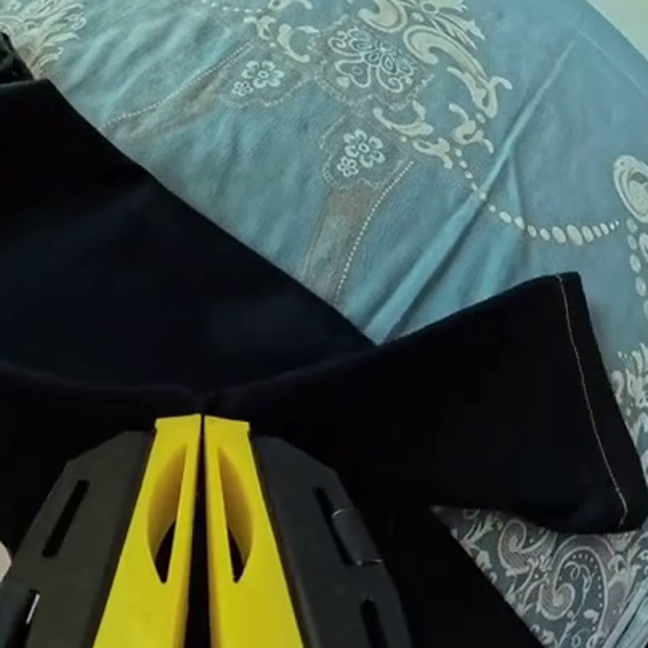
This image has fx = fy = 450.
Query: does pixel column 411, row 300 sit closer to the lens than pixel column 18, row 475 does
Result: No.
Query: Which is closer to where the photo was taken from, pixel column 215, row 324 or pixel column 510, row 199?
Result: Pixel column 215, row 324 sits closer.
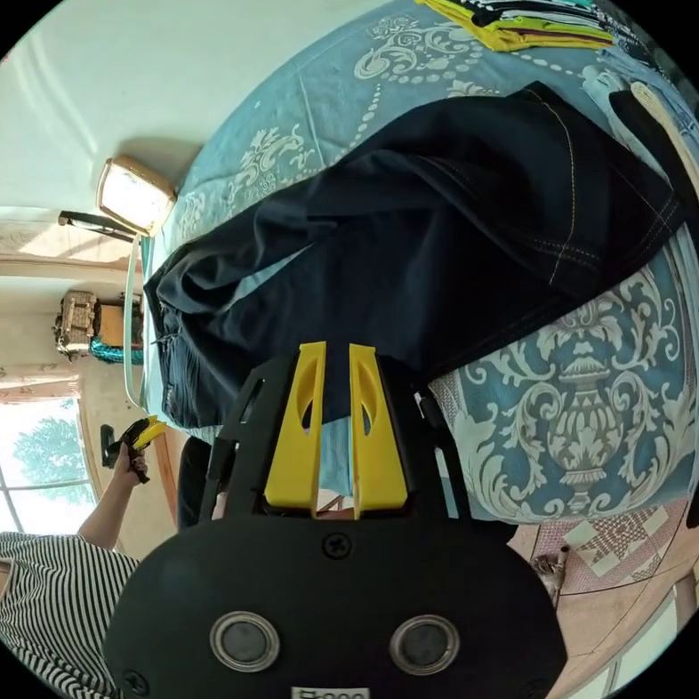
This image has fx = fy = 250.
Query: does pixel column 292, row 161 sit closer to the lens than pixel column 253, row 180 does
Result: Yes.
Query: Which is closer to where the photo was taken from, pixel column 506, row 342 or pixel column 148, row 379?
Result: Pixel column 506, row 342 sits closer.
